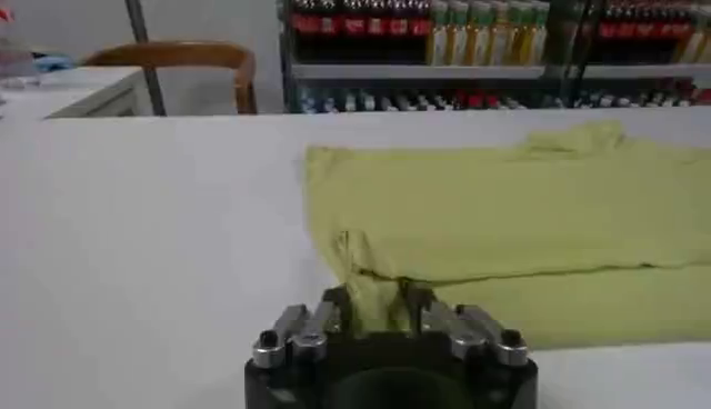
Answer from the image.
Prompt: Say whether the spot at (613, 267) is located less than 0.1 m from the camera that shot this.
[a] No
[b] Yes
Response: a

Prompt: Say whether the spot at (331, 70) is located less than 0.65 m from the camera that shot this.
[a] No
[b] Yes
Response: a

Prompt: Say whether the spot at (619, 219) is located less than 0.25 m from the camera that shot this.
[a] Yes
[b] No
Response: b

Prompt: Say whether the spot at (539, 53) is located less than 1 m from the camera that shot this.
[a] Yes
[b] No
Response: b

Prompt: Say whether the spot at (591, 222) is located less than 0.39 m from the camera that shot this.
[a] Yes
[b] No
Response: a

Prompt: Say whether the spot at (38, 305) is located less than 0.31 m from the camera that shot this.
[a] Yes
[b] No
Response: a

